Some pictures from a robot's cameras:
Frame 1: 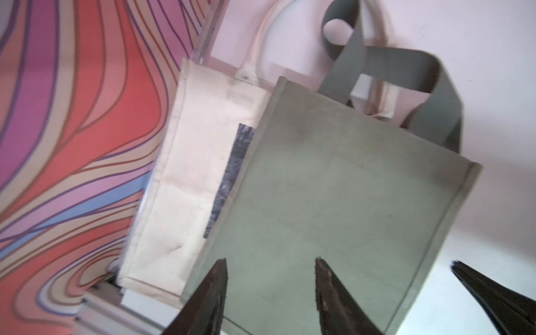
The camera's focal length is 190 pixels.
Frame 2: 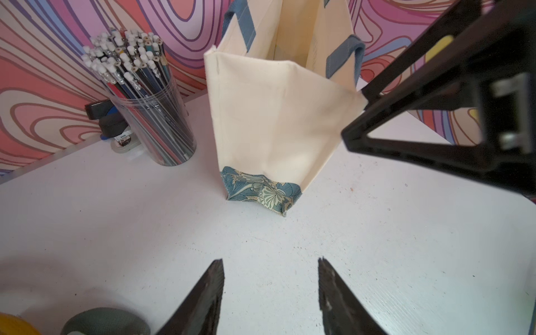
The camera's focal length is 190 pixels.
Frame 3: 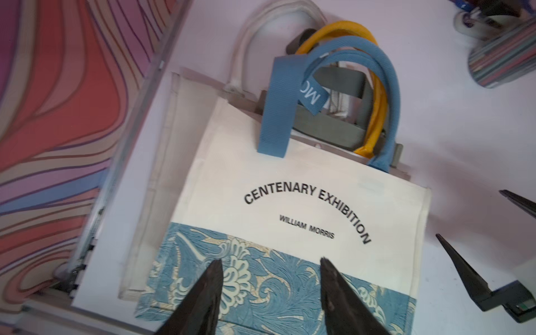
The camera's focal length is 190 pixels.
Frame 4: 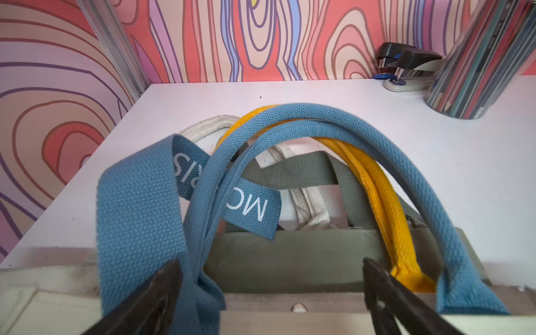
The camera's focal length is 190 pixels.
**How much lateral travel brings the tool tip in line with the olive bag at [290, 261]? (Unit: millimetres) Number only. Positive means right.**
15

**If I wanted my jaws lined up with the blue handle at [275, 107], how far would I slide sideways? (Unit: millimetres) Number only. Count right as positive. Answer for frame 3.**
7

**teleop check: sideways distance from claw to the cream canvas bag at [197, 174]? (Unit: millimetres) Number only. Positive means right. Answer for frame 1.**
-106

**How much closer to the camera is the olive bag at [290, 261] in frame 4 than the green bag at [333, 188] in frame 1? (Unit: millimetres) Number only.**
100

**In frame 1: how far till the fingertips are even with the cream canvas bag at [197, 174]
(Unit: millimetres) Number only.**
178

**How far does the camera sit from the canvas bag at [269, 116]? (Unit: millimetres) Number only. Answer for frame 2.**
174

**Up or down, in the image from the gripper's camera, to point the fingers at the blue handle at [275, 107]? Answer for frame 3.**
up

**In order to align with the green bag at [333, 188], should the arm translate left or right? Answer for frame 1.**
right

